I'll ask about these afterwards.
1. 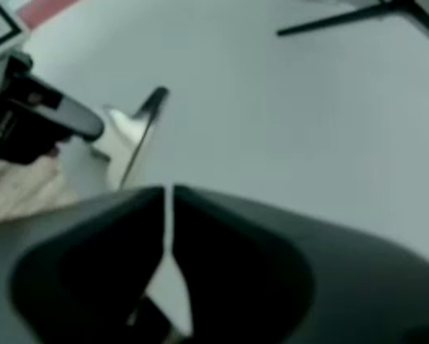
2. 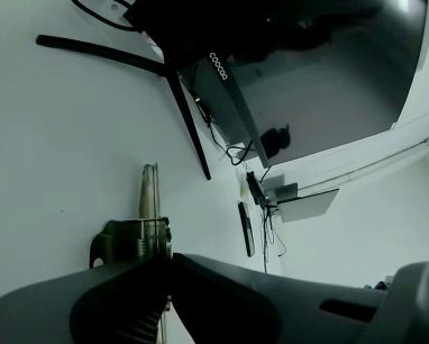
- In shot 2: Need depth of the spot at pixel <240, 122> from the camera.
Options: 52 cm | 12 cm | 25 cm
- 52 cm
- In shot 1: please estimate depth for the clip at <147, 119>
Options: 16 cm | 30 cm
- 30 cm
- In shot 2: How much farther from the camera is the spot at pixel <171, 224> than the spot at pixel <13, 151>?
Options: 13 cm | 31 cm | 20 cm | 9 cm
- 13 cm
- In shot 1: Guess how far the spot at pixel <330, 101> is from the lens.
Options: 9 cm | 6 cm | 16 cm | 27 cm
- 27 cm
